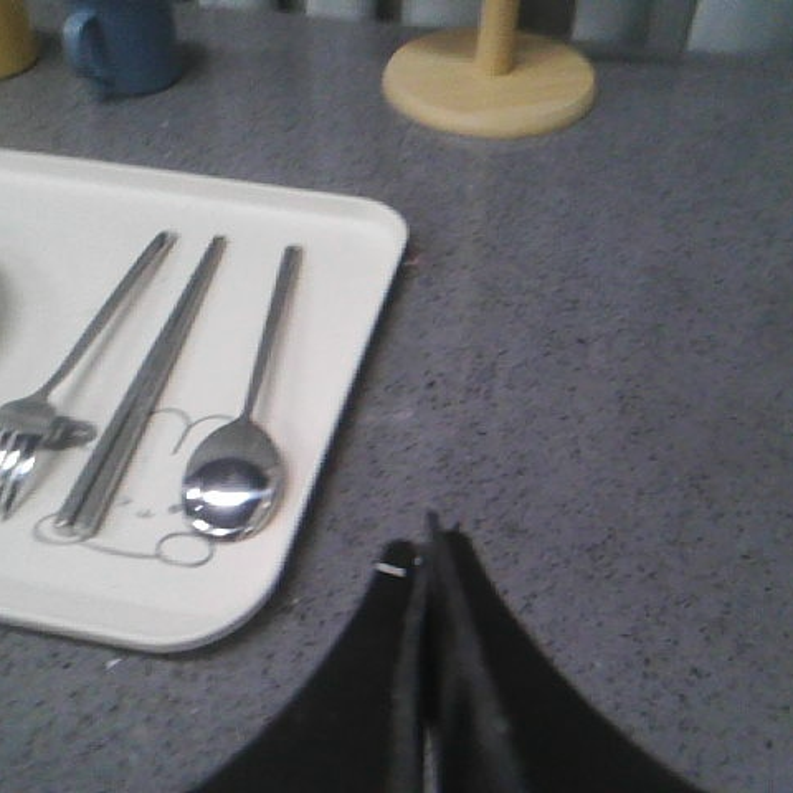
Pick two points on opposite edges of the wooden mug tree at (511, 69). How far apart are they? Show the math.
Physical span ≈ 14.6 cm
Opposite edges: (385, 69), (593, 69)
Span in the image = 593 - 385 = 208 px
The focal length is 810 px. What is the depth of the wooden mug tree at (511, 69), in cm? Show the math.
Depth = focal length × physical span / span in the image = 810 × 14.6 / 208 = 56.9 cm
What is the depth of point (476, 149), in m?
0.52
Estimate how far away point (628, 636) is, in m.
0.27
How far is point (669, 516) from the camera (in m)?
0.31
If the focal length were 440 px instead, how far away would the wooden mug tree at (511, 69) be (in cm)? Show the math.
Depth = focal length × physical span / span in the image = 440 × 14.6 / 208 = 30.9 cm
